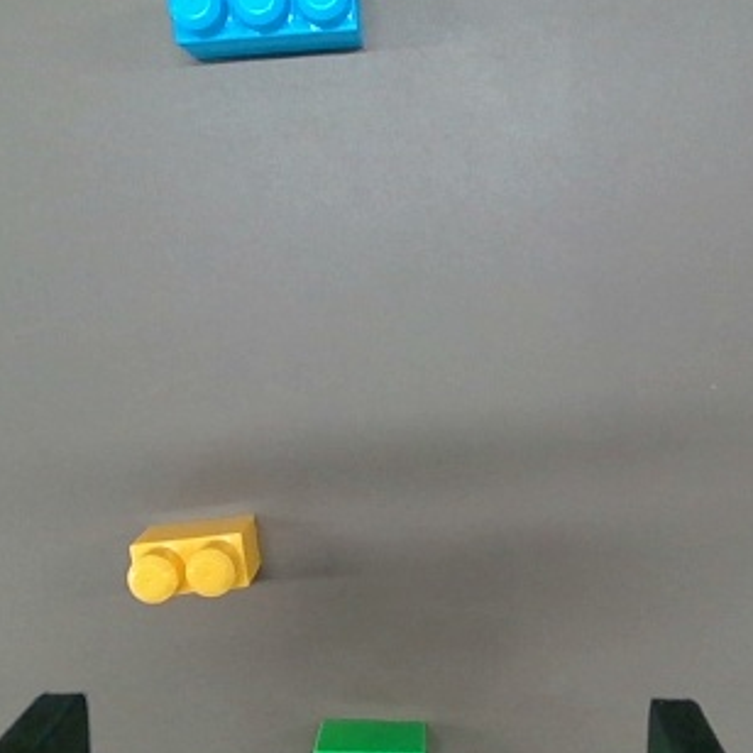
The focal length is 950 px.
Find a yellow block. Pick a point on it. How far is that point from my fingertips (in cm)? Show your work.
Where the fingertips would meet: pixel (373, 721), depth ≈ 16.4 cm
Yellow block: pixel (206, 558), depth ≈ 50.1 cm
Forward = object depth − fingertip depth = 50.1 − 16.4 = 33.7 cm
Right of the fingertips ≈ -10.9 cm
Down from the fingertips ≈ 4.1 cm
Total distance = √(forward² + right² + down²) = √(33.7² + (-10.9)² + 4.1²) = 35.7 cm
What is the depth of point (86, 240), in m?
0.532
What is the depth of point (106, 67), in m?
0.520
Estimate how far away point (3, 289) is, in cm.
53.5
